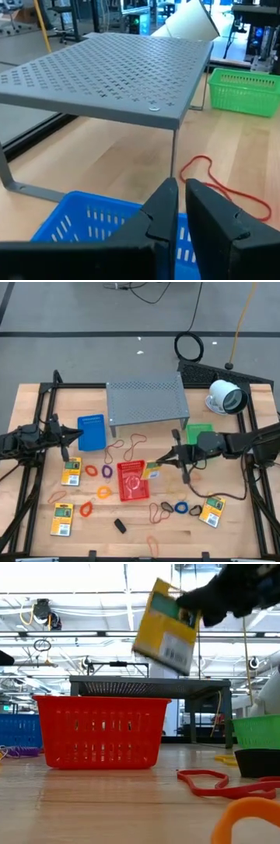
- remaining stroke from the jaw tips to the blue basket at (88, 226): 4.1 in
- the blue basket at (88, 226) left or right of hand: left
